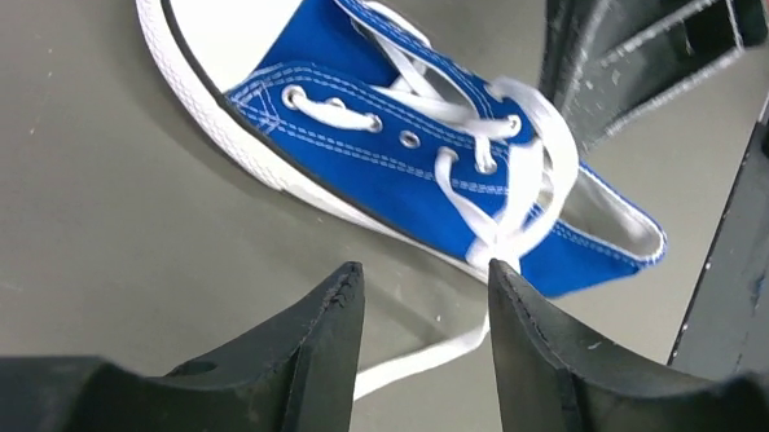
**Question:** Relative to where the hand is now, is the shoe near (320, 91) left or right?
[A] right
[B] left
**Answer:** B

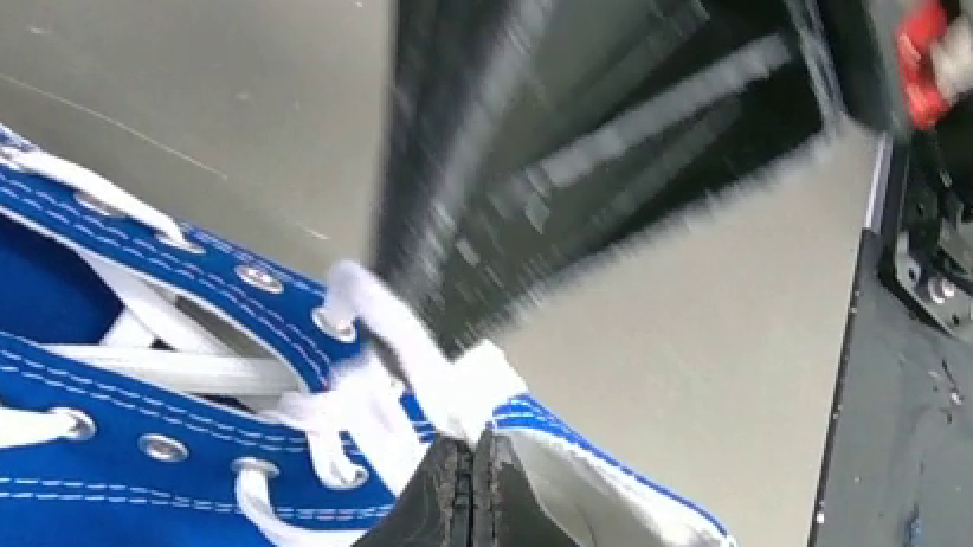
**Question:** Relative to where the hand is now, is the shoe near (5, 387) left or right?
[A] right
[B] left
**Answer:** B

